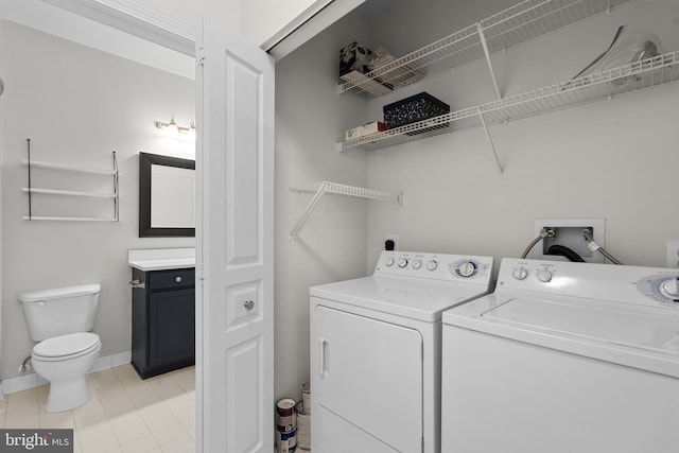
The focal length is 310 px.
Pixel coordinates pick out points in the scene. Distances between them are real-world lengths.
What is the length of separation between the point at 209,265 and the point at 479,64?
1.81 m

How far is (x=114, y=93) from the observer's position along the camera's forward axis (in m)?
2.93

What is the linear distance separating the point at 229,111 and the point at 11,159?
2.39m

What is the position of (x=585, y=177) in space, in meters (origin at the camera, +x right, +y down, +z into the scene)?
(1.16, -0.23, 1.47)

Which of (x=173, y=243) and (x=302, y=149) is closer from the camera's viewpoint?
(x=302, y=149)

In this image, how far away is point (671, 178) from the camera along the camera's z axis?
1273 millimetres

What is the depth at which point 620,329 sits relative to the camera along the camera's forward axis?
37.3 inches

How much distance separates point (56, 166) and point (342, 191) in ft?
8.39

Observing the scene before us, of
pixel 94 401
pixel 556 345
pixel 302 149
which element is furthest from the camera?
pixel 94 401

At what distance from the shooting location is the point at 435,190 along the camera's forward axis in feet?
6.56

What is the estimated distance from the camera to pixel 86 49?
2.80m

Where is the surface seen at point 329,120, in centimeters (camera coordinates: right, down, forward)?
(-7, -71, 209)

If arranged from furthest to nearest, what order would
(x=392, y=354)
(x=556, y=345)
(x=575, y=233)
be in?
(x=575, y=233), (x=392, y=354), (x=556, y=345)

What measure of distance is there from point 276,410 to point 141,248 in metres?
2.24

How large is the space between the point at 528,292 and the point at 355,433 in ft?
3.28

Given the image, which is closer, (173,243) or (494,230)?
(494,230)

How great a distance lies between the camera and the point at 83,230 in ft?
9.12

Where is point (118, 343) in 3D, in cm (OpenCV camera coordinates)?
(-211, 112, 297)

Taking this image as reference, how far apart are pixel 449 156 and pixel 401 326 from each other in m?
1.17

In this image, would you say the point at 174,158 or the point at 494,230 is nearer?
the point at 494,230

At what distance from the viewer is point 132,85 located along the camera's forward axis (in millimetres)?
3031

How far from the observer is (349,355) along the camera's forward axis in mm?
1413

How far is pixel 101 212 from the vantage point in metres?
2.87
